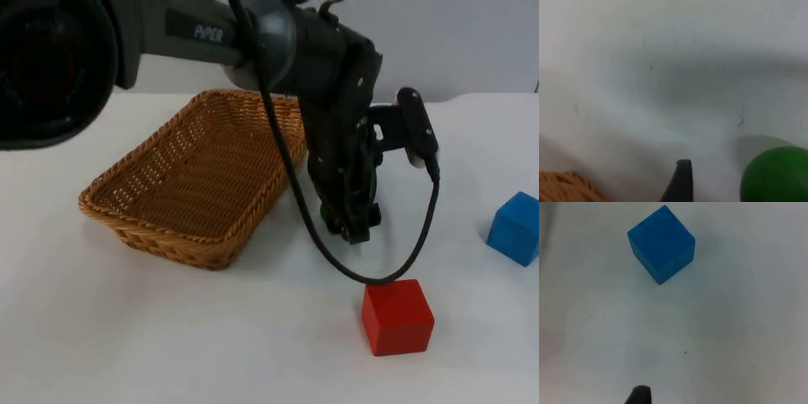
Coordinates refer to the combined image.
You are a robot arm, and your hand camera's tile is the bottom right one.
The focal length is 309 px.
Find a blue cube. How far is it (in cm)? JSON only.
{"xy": [661, 243], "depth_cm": 30.5}
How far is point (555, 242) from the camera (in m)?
0.367
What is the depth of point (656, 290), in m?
0.349
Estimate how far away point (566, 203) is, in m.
0.378
